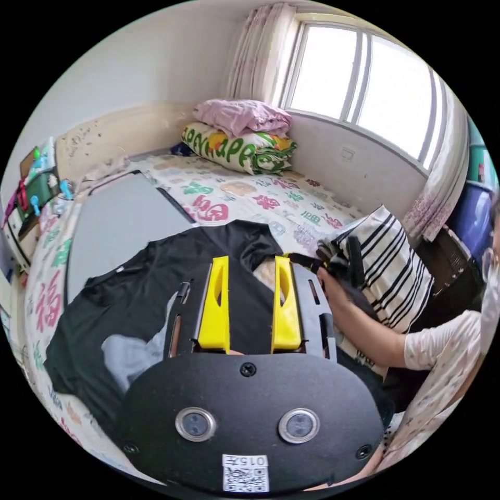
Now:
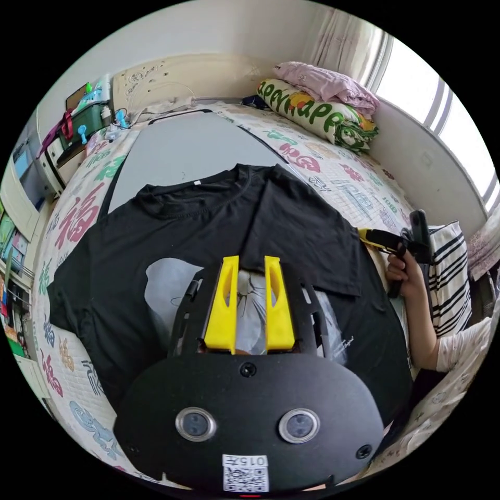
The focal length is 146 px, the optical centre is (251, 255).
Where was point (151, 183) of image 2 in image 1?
[91, 275]
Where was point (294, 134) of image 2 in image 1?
[212, 179]
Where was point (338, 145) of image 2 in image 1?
[258, 174]
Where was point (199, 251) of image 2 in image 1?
[129, 326]
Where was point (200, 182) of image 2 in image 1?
[123, 267]
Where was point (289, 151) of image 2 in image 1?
[201, 204]
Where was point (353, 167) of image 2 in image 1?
[270, 194]
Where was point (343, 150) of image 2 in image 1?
[263, 178]
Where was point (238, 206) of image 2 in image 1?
[150, 284]
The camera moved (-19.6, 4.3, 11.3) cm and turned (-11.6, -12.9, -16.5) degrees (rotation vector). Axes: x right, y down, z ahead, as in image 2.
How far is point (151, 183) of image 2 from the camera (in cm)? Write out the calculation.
Match in image 1: (91, 275)
Lens distortion: too large to triangulate
Depth by eye ~ 36.5 cm
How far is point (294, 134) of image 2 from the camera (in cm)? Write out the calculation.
Match in image 1: (212, 179)
Lens distortion: too large to triangulate
Depth by eye ~ 84.4 cm
